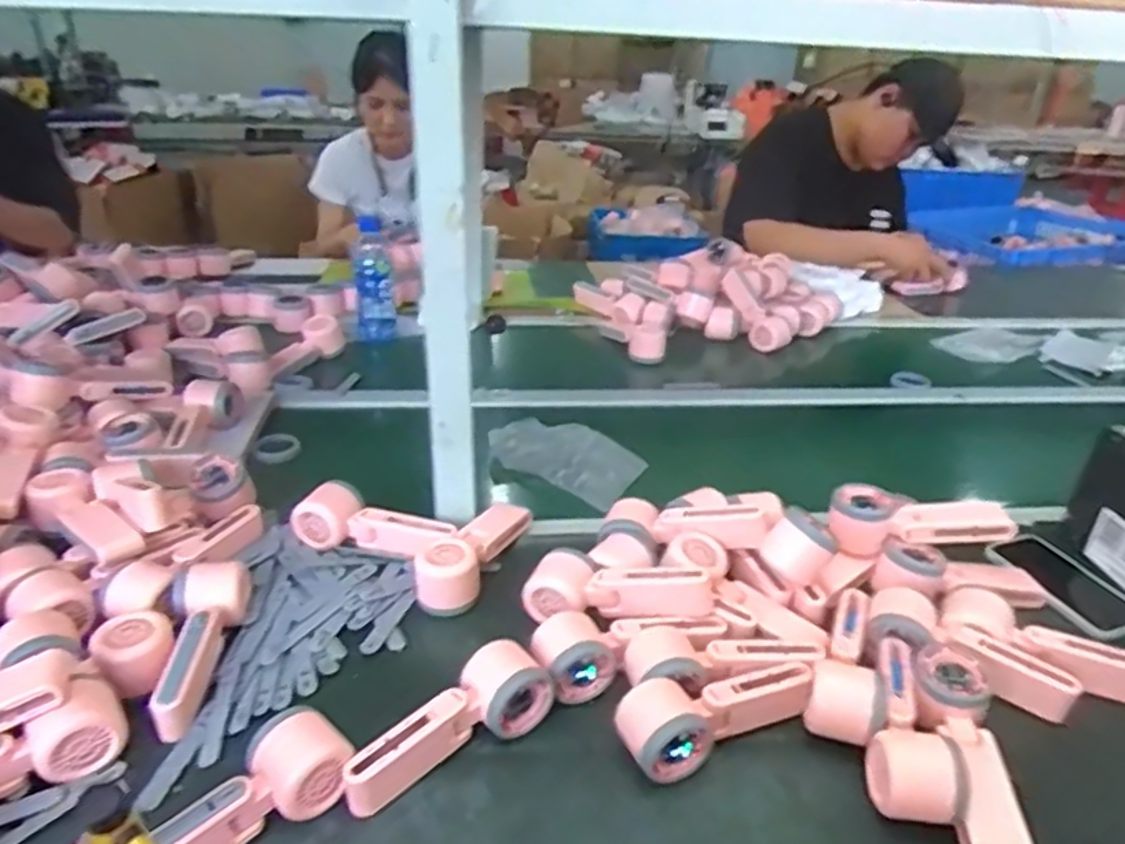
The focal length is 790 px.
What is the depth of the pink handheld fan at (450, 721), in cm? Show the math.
Edges: (356, 817), (537, 661)
Actual span ~ 18.3 cm
Apparent span = sqrt((537 - 356)**2 + (817 - 661)**2) = 239 px
Depth = focal length * actual span / apparent span = 790 * 18.3 / 239 = 60.5 cm
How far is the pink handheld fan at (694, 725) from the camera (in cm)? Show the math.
Edges: (633, 758), (806, 664)
Actual span ~ 15.8 cm
Apparent span = sqrt((806 - 633)**2 + (758 - 664)**2) = 197 px
Depth = focal length * actual span / apparent span = 790 * 15.8 / 197 = 63.4 cm
